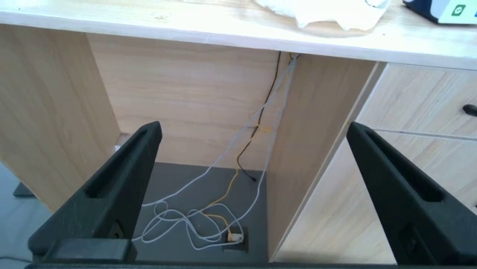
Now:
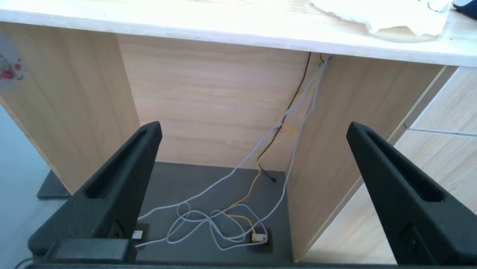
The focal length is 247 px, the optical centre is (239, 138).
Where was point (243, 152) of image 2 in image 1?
[222, 151]
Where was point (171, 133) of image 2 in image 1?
hidden
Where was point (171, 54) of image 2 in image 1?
[141, 52]
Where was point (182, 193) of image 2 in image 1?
[161, 192]
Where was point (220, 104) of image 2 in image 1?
[195, 103]
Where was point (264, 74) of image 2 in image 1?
[236, 72]
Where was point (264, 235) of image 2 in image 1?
[241, 235]
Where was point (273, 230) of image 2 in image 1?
[250, 230]
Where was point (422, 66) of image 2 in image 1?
[363, 63]
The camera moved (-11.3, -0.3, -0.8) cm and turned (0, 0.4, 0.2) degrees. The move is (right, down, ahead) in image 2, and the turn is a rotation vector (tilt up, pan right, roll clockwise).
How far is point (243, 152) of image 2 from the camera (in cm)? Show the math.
Same point in image 1: (222, 151)
Lens distortion: small
With the camera's turn undone = (222, 151) rotated by (0, -0.4, -0.2) degrees = (220, 151)
Parallax in x = 220 - 243 = -23 px
Pixels from centre = 220 - 239 = -19 px
Depth = (focal length × move right - pixels from centre × move ahead) / parallax = (247 × (-11.3) - (-19) × (-0.8)) / (-23) = (-2791.1 - 15.2) / (-23) = -2806.3 / (-23) = 122.0 cm
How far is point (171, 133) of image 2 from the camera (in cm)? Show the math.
Same point in image 1: hidden, so can't triangulate
Estimated depth ≈ 117.0 cm
